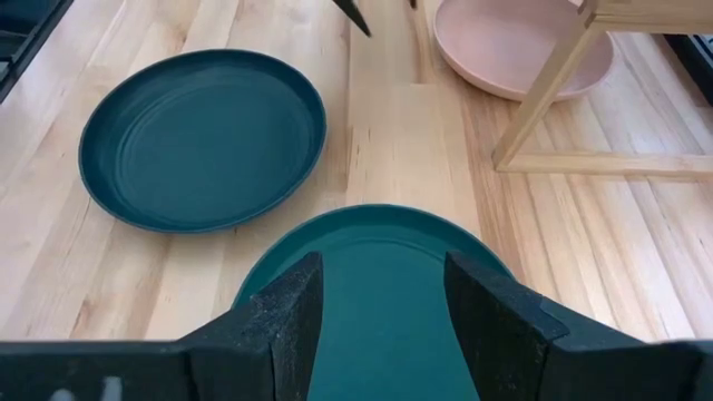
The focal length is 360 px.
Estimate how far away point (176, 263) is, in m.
0.27
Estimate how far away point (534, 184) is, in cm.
32.3
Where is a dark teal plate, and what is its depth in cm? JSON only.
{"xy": [202, 144], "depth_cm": 31.8}
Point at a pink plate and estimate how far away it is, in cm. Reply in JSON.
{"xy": [498, 35], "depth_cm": 43.1}
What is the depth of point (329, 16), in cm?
43.8
